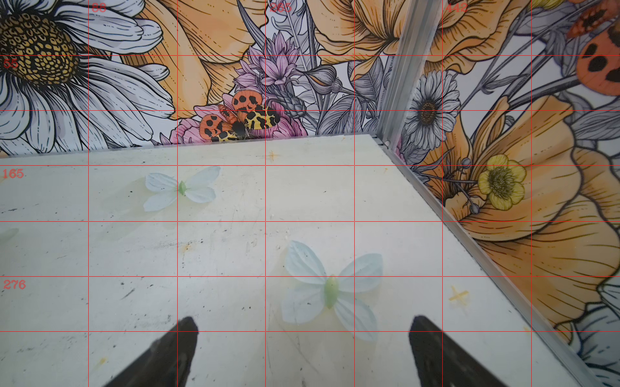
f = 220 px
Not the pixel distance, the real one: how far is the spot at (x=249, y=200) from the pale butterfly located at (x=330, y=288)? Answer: ~15.3 cm.
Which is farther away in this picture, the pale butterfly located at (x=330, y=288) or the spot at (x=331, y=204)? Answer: The spot at (x=331, y=204).
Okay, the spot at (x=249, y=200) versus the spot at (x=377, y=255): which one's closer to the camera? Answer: The spot at (x=377, y=255).
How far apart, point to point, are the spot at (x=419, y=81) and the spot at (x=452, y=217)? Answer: ~23.5 cm.
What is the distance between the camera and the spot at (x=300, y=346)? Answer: ~17.6 cm.
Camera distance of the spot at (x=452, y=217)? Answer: ~35.2 cm.
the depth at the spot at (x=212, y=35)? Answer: ~32.8 cm.
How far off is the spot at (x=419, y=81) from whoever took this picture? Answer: ~39.1 cm.
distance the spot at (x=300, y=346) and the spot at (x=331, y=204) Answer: ~16.5 cm.
